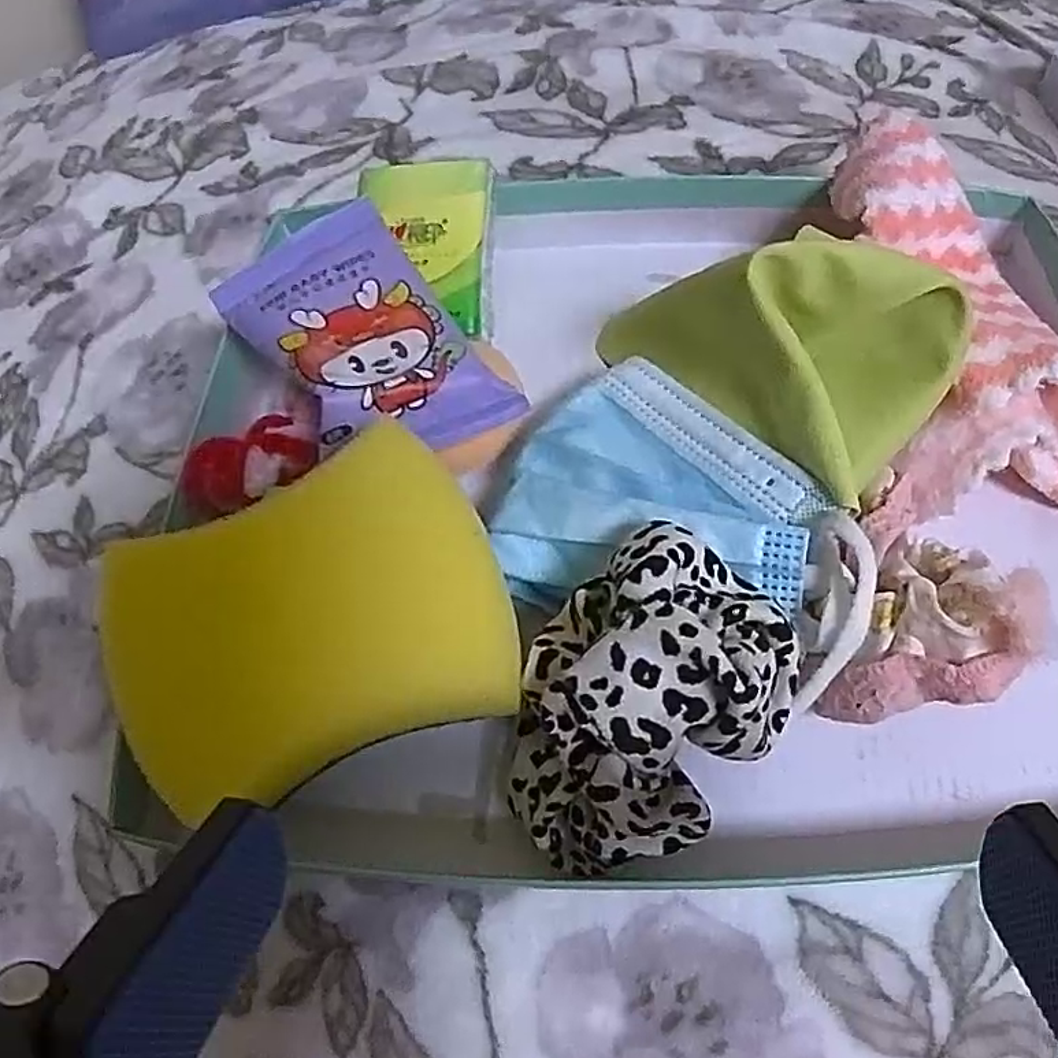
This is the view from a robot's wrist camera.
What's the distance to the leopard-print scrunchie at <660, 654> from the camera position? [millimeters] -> It's 165 millimeters away.
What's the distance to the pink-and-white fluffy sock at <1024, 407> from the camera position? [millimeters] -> It's 213 millimeters away.
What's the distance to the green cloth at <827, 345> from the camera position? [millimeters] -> It's 210 millimeters away.
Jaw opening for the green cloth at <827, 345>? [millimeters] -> Something like 73 millimeters.
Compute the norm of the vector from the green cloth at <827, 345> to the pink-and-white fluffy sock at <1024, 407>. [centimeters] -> Straight line: 6.0 centimeters.
